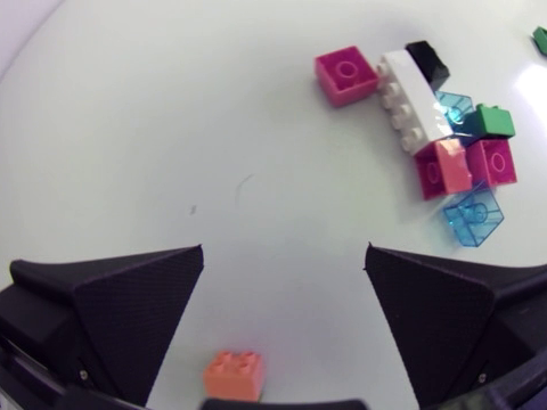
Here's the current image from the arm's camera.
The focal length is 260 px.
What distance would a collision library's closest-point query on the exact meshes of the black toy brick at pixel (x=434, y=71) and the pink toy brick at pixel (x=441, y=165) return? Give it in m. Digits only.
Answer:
0.04
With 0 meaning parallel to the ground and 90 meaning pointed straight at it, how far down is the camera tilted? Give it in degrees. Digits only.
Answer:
81
